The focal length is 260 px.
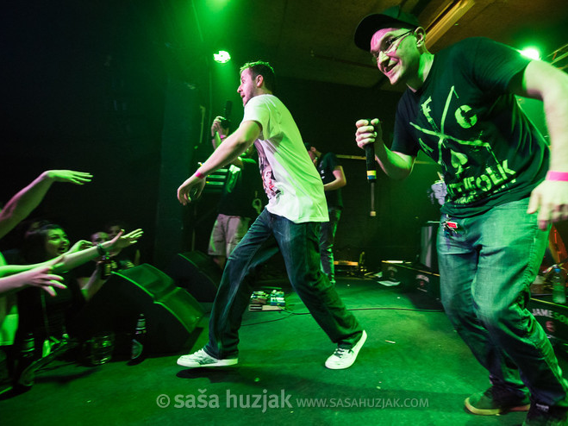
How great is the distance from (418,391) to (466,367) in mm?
583

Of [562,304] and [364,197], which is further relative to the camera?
[364,197]

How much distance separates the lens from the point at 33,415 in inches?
55.7

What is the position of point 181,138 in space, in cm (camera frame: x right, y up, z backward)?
(-175, 128, -452)

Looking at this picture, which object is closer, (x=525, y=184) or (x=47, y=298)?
(x=525, y=184)

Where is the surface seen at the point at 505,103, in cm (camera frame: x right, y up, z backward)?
(97, 48, -112)

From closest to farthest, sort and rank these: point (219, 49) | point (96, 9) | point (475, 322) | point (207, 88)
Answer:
1. point (475, 322)
2. point (96, 9)
3. point (219, 49)
4. point (207, 88)

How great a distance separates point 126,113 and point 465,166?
5.08m

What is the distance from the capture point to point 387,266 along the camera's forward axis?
16.9 ft

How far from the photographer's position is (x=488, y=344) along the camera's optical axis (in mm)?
1293

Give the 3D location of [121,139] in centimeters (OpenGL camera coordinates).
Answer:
(-290, 133, -478)

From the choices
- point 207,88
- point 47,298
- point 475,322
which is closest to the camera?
point 475,322

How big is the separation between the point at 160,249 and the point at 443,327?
406 cm

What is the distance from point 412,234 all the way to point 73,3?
27.4 feet

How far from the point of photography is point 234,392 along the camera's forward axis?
157cm

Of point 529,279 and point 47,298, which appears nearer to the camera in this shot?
point 529,279

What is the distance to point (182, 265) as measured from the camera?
12.2 ft

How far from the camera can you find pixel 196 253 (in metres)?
4.15

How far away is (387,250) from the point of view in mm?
6118

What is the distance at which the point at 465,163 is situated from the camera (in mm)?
1198

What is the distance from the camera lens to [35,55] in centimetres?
411

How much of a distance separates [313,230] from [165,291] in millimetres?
1424

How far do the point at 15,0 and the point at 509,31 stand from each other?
8297 millimetres
